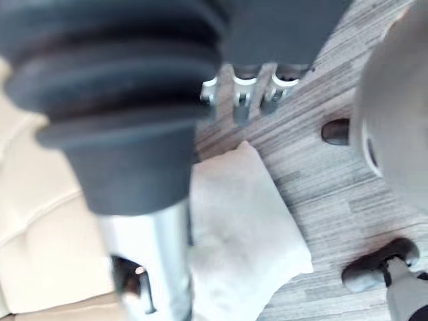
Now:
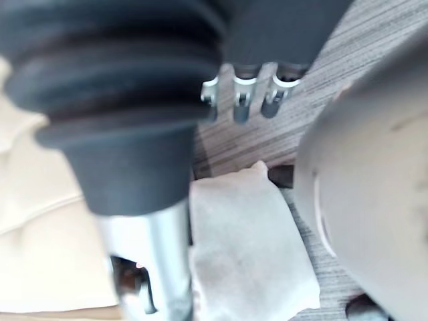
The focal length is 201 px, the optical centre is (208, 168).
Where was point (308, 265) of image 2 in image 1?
[297, 234]
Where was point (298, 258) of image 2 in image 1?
[287, 229]
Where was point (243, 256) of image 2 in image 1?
[231, 233]
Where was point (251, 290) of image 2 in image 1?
[241, 263]
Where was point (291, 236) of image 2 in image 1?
[279, 210]
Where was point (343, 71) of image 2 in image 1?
hidden
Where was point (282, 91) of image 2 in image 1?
on the gripper
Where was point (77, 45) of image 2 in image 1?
on the gripper
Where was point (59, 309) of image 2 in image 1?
[68, 302]
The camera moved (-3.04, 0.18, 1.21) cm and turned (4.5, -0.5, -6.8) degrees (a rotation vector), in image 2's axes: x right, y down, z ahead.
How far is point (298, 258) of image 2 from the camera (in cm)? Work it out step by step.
Same point in image 1: (287, 229)
Lens distortion: small
Corrected for the turn = (287, 229) rotated by (-4.5, 0.5, 6.8) degrees = (282, 256)
Parallax in x = 282 - 298 = -16 px
Pixels from centre = 282 - 208 = 74 px
Depth = (focal length × move right - pixels from centre × move ahead) / parallax = (201 × (-3.04) - 74 × 1.21) / (-16) = (-611.04 - 89.54) / (-16) = -700.58 / (-16) = 43.8 cm
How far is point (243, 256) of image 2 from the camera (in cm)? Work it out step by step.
Same point in image 1: (231, 233)
Lens distortion: small
Corrected for the turn = (231, 233) rotated by (-4.5, 0.5, 6.8) degrees = (224, 253)
Parallax in x = 224 - 243 = -19 px
Pixels from centre = 224 - 208 = 16 px
Depth = (focal length × move right - pixels from centre × move ahead) / parallax = (201 × (-3.04) - 16 × 1.21) / (-19) = (-611.04 - 19.36) / (-19) = -630.4 / (-19) = 33.2 cm
